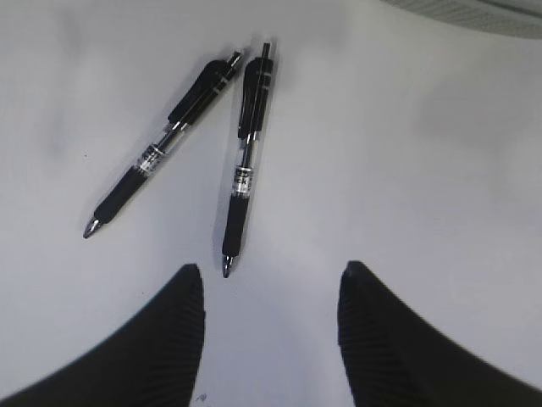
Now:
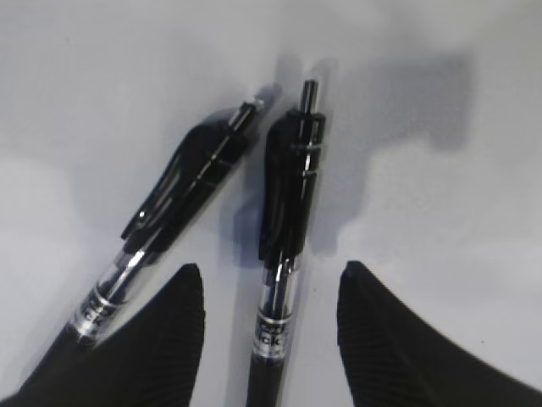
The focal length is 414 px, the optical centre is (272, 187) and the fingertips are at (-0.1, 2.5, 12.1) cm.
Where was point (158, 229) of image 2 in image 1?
[188, 111]
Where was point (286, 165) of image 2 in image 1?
[253, 82]
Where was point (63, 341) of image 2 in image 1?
[130, 173]
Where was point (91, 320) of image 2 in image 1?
[148, 160]
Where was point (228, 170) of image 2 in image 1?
[226, 84]
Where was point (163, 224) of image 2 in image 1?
[192, 110]
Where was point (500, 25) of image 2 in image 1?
out of view
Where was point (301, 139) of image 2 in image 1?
[261, 69]
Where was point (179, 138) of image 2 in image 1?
[202, 68]
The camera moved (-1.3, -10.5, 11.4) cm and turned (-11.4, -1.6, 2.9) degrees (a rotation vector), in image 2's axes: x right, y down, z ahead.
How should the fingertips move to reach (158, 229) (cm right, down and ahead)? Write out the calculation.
In image 1: (188, 111)
Lens distortion: small
Without the rotation = (188, 111) rotated by (11.4, 1.6, -2.9) degrees = (189, 27)
Disparity in y = 27 − 229 = -202 px
Pixels from centre = 27 − 187 = -160 px
Depth = (focal length × move down − pixels from centre × move ahead) / disparity = (414 × (-10.5) − (-160) × 11.4) / (-202) = (-4347 − (-1824)) / (-202) = -2523 / (-202) = 12.5 cm
Right of the camera = (x − centre x) × depth / focal length = (158 − 272) × 12.5 / 414 = -3.4 cm
Down from the camera = (y − centre y) × depth / focal length = (229 − 187) × 12.5 / 414 = 1.3 cm
Offset = (right, down, depth) − fingertips = (-3.4, 1.3, 12.5) − (-0.1, 2.5, 12.1) = (-3.3, -1.2, 0.4) cm
Between the fingers? maybe
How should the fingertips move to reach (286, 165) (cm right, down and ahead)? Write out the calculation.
In image 1: (253, 82)
Lens distortion: small
Without the rotation = (253, 82) rotated by (11.4, 1.6, -2.9) degrees = (256, -11)
Disparity in y = -11 − 165 = -176 px
Pixels from centre = -11 − 187 = -198 px
Depth = (focal length × move down − pixels from centre × move ahead) / disparity = (414 × (-10.5) − (-198) × 11.4) / (-176) = (-4347 − (-2257.2)) / (-176) = -2089.8 / (-176) = 11.9 cm
Right of the camera = (x − centre x) × depth / focal length = (286 − 272) × 11.9 / 414 = 0.4 cm
Down from the camera = (y − centre y) × depth / focal length = (165 − 187) × 11.9 / 414 = -0.6 cm
Offset = (right, down, depth) − fingertips = (0.4, -0.6, 11.9) − (-0.1, 2.5, 12.1) = (0.5, -3.1, -0.2) cm
Between the fingers? no
